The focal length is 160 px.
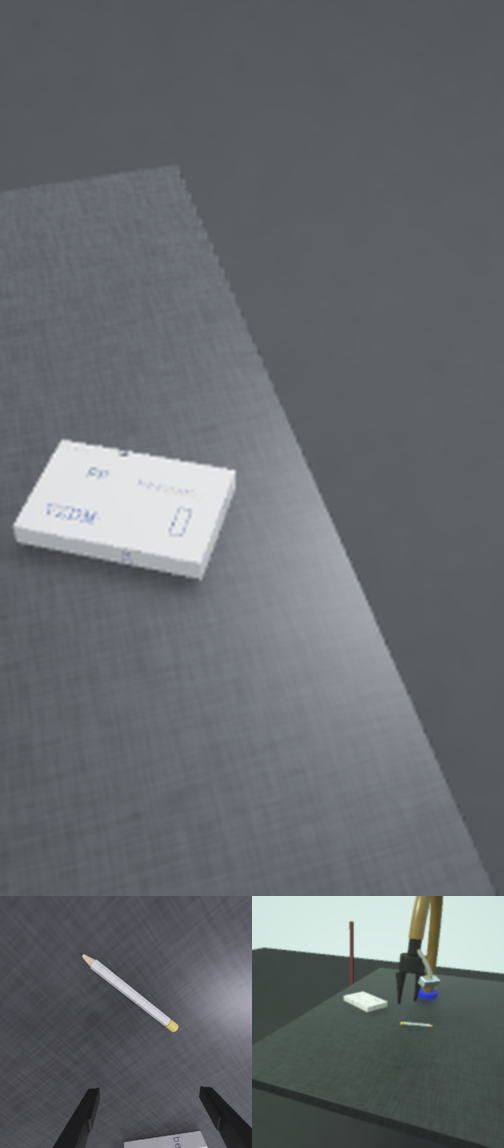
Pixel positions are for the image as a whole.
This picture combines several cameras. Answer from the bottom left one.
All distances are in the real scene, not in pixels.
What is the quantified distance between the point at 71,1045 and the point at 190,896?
6.48 inches

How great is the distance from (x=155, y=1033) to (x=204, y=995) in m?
0.058

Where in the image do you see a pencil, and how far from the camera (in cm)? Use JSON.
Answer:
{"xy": [129, 992], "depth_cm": 13.5}

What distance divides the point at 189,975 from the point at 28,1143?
274mm

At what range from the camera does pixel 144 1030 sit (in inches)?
6.10

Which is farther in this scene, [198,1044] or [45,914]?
[198,1044]

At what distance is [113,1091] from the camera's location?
179 millimetres

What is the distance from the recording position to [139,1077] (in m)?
0.173

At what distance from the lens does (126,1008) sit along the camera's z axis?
0.148 meters

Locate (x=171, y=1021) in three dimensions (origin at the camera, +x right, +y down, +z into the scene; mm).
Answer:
(42, -1, 144)

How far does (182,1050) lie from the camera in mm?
162

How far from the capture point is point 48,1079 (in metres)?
0.174

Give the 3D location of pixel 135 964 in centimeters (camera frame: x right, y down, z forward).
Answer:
(0.9, -5.0, 13.5)

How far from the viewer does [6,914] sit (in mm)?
125

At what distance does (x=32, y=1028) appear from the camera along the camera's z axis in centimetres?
15.5

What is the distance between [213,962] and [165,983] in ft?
0.148
